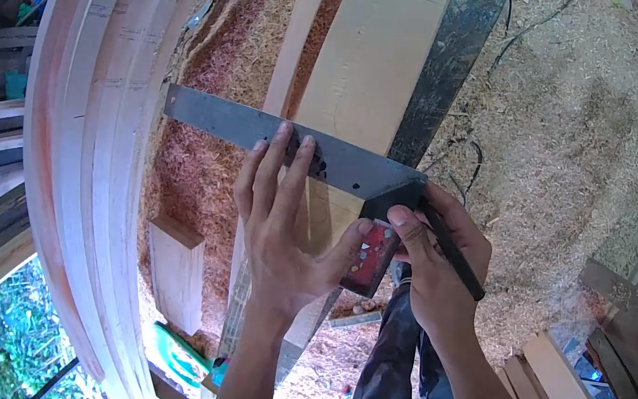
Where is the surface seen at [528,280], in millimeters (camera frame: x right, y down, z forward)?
(671, 263, 709)

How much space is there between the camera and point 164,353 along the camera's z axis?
139.7 cm

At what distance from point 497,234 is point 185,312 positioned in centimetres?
110.0

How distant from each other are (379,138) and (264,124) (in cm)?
10.4

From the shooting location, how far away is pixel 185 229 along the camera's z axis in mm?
841

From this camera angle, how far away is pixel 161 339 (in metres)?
1.323

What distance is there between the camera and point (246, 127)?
259 millimetres

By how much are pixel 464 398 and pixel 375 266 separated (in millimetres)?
158

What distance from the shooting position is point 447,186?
0.753 metres

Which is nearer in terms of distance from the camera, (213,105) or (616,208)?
(213,105)

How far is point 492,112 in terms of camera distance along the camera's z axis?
2.147ft

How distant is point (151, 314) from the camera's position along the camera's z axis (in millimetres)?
1618

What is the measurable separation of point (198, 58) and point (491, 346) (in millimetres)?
1415

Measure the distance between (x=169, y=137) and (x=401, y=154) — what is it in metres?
0.793

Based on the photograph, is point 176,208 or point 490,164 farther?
point 176,208

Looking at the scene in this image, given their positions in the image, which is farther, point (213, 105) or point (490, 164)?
point (490, 164)

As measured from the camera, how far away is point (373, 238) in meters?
0.239

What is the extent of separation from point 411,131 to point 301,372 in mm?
1358

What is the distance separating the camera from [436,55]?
0.720ft

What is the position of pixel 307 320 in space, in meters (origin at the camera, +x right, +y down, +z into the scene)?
(-0.015, 0.133, 0.294)

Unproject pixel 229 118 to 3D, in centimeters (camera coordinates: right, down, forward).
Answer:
(-9.0, -7.9, 26.4)
